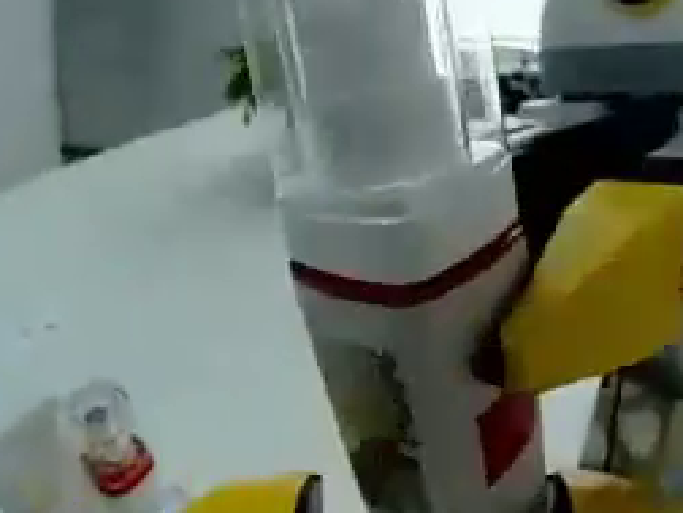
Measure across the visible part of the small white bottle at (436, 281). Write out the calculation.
Physical span ≈ 2.9 cm
Edge pixels: (302, 305), (524, 267)
Span in the image = √((524 - 302)² + (305 - 267)²) = 225 px
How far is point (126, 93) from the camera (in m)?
2.909
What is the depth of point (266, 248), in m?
0.794
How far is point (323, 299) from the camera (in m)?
0.070
